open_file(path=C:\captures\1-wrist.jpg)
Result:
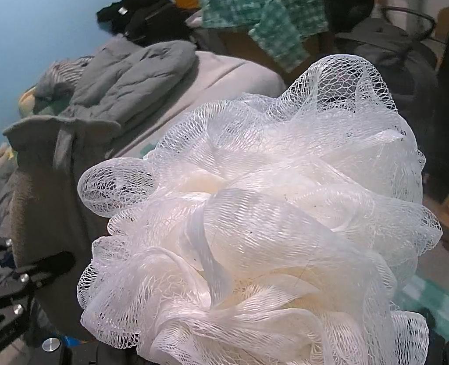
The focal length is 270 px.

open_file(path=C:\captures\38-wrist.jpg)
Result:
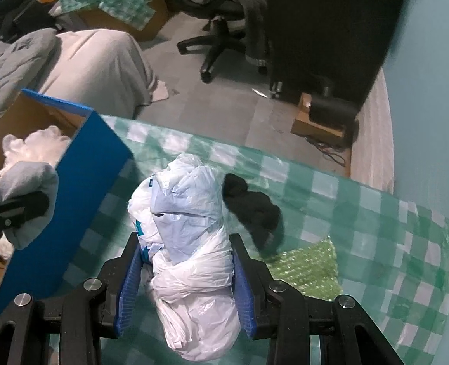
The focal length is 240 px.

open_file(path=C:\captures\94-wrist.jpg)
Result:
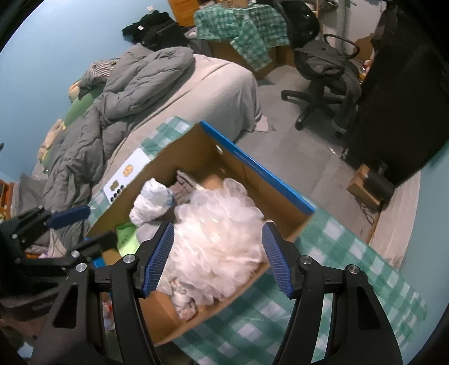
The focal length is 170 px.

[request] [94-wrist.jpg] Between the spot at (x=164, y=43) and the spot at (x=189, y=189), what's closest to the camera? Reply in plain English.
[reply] The nearer to the camera, of the spot at (x=164, y=43) and the spot at (x=189, y=189), is the spot at (x=189, y=189).
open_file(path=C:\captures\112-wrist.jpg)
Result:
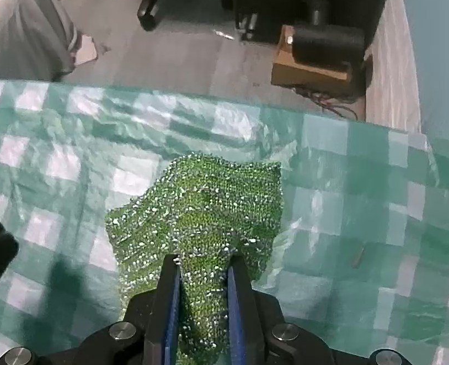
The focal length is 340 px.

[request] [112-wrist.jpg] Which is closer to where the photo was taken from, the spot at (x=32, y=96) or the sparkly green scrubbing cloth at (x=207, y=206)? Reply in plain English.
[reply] Of the spot at (x=32, y=96) and the sparkly green scrubbing cloth at (x=207, y=206), the camera is closer to the sparkly green scrubbing cloth at (x=207, y=206).
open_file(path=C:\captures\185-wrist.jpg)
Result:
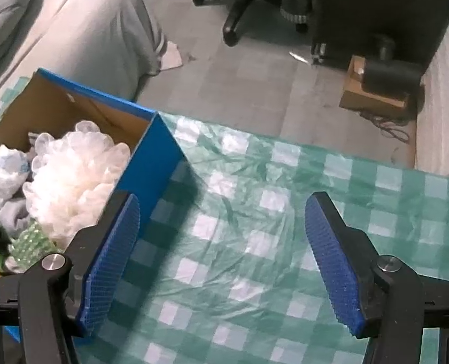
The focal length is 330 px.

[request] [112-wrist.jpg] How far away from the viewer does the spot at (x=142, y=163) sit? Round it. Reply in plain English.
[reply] Seen from the camera, the spot at (x=142, y=163) lies at a depth of 10 in.
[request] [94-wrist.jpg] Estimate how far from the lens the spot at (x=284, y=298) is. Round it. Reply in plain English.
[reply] From where the picture was taken, the spot at (x=284, y=298) is about 9 in away.
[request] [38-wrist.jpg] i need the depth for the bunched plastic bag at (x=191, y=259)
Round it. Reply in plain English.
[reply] The camera sees the bunched plastic bag at (x=191, y=259) at a depth of 4 in.
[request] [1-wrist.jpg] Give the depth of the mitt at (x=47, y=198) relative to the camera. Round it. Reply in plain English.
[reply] The mitt at (x=47, y=198) sits 6 in from the camera.
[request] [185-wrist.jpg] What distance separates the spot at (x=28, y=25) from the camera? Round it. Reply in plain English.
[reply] Seen from the camera, the spot at (x=28, y=25) lies at a depth of 39 in.
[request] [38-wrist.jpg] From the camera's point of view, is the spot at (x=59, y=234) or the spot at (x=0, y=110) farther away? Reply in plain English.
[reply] When the spot at (x=0, y=110) and the spot at (x=59, y=234) are compared by camera distance, the farther is the spot at (x=0, y=110).
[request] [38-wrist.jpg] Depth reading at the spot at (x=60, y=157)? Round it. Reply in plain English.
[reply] The range from the camera to the spot at (x=60, y=157) is 8 in.
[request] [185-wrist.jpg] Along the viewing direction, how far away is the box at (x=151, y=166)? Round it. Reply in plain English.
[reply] The range from the camera to the box at (x=151, y=166) is 15 in.
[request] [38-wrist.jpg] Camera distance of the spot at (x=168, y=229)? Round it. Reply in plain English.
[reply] The spot at (x=168, y=229) sits 4 in from the camera.
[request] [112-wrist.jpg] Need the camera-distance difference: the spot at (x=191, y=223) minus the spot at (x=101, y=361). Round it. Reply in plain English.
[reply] The camera's distance to the spot at (x=191, y=223) is greater than its distance to the spot at (x=101, y=361) by 2 in.
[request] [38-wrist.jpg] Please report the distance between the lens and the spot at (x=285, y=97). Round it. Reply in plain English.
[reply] Relative to the camera, the spot at (x=285, y=97) sits at a depth of 48 in.
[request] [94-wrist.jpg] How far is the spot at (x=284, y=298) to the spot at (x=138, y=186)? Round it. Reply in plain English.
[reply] A straight line from the spot at (x=284, y=298) to the spot at (x=138, y=186) would be 13 in long.
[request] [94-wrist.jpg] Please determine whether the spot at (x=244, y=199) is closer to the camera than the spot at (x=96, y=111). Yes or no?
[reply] yes
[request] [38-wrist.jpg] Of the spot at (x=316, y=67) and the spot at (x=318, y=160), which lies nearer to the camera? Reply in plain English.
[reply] Between the spot at (x=316, y=67) and the spot at (x=318, y=160), the lens is nearest to the spot at (x=316, y=67).
